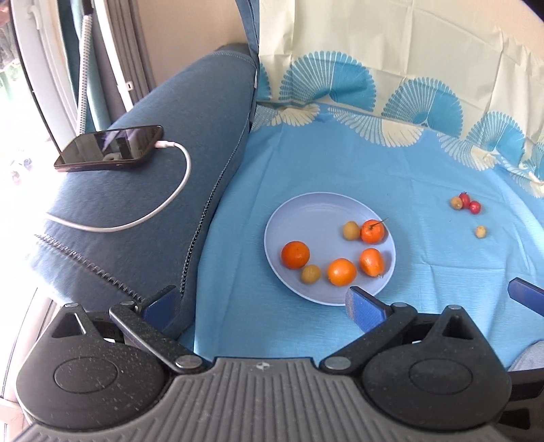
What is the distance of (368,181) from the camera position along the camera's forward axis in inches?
18.61

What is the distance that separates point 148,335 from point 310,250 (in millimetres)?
317

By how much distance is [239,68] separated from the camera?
528mm

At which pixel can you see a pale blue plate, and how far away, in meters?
[305,211], 0.408 meters

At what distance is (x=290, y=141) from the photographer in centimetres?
54.2

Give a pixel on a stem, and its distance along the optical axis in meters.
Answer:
(378,223), 0.367 meters

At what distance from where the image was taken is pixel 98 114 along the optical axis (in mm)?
623

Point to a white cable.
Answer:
[169, 201]

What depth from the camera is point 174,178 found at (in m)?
0.28

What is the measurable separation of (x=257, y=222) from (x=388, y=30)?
595 millimetres

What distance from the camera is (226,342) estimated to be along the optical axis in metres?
0.28

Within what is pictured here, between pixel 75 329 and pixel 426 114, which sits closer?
pixel 75 329

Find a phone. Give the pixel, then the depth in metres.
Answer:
(108, 151), 0.260 metres

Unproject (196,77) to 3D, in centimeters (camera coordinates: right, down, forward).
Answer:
(-14.2, -30.9, 44.2)

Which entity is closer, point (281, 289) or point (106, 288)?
point (106, 288)

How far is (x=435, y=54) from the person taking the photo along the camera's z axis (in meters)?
0.44

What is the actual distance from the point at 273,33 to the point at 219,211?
49.3 centimetres

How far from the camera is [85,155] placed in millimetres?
257

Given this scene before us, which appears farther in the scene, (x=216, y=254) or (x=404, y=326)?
(x=216, y=254)

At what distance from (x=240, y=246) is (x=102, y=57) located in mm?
709

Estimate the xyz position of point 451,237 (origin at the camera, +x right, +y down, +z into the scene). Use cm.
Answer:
(35.2, 1.8, 38.6)
